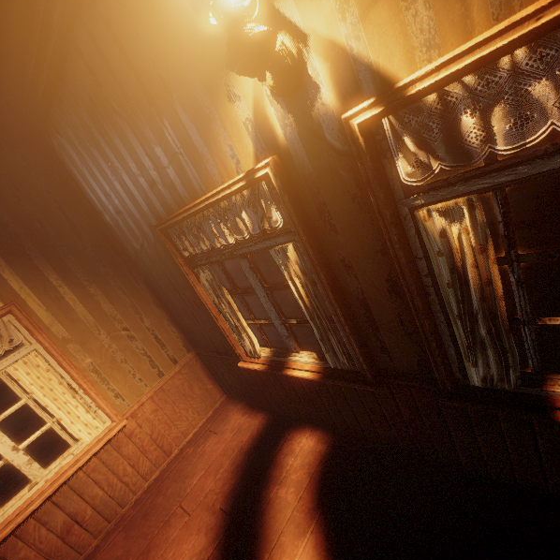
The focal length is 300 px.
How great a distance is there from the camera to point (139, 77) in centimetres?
193

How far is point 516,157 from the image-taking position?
3.53 ft

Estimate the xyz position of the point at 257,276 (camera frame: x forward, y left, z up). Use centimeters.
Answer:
(238, 18, 2)

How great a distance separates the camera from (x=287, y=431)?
10.5 feet

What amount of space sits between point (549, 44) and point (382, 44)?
509 mm

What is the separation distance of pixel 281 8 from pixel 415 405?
2.33m

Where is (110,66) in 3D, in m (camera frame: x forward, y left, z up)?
(2.03, 1.12, 1.40)

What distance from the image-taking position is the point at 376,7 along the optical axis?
1.08 metres

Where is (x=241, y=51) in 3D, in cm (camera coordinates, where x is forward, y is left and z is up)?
(116, 15, 87)

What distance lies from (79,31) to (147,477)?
4.17 meters

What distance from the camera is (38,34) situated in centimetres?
213

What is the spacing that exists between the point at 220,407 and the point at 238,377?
0.81 metres

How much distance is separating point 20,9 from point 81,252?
1989mm

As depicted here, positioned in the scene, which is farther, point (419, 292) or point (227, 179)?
point (227, 179)

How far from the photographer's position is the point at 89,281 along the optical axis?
10.8 feet

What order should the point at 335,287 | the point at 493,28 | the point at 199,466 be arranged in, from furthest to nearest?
the point at 199,466 → the point at 335,287 → the point at 493,28

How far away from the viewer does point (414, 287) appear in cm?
149

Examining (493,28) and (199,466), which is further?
(199,466)

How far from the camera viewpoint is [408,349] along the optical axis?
1852 mm

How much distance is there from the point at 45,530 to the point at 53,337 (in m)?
1.79

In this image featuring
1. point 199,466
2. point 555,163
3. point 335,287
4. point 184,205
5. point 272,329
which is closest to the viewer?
point 555,163

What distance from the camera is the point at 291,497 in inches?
99.2

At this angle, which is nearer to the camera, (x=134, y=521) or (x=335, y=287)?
(x=335, y=287)
